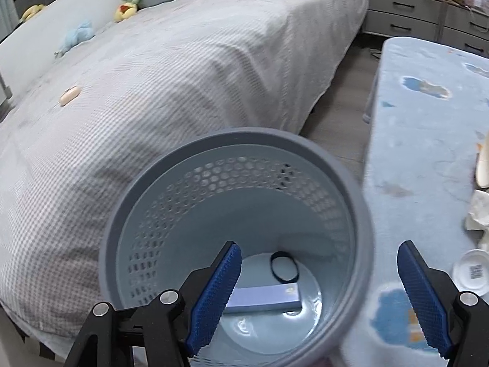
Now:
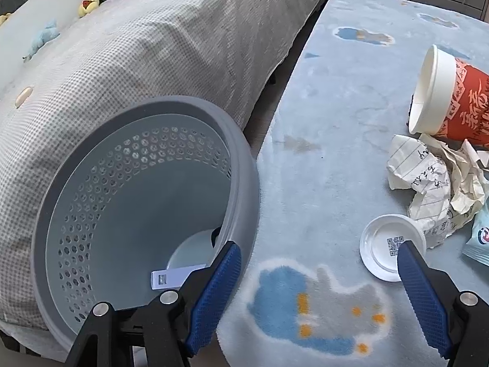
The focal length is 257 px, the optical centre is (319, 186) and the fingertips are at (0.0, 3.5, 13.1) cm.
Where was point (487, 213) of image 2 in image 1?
out of view
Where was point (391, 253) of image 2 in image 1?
[472, 277]
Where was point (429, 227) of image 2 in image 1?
out of view
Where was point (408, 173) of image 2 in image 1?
[483, 219]
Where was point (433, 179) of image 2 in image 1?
out of view
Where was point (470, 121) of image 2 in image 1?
out of view
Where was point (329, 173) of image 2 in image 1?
[422, 215]
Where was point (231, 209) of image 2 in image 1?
[352, 242]
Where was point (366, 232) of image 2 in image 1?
[458, 262]
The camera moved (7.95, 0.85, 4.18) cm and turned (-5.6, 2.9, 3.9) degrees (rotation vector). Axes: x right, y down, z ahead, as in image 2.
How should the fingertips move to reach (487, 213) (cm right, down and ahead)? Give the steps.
Same point in image 1: out of view, so can't triangulate
Depth ≈ 14.9 cm
Right of the camera ≈ 11.6 cm
Down from the camera ≈ 1.9 cm
From the fingertips = (right, down, depth) - fingertips = (11.6, 1.9, 14.9) - (0.0, 3.5, 13.1) = (11.6, -1.6, 1.8) cm
Would the fingertips close on that exact spot? no
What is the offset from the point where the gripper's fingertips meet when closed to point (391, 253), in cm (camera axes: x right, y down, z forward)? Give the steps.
Same point in image 1: (472, 277)
Lens distortion: too large to triangulate
Depth ≈ 15.5 cm
Right of the camera ≈ 4.6 cm
Down from the camera ≈ 4.3 cm
From the fingertips = (right, down, depth) - fingertips = (4.6, 4.3, 15.5) - (0.0, 3.5, 13.1) = (4.6, 0.8, 2.4) cm
Would the fingertips close on that exact spot? no
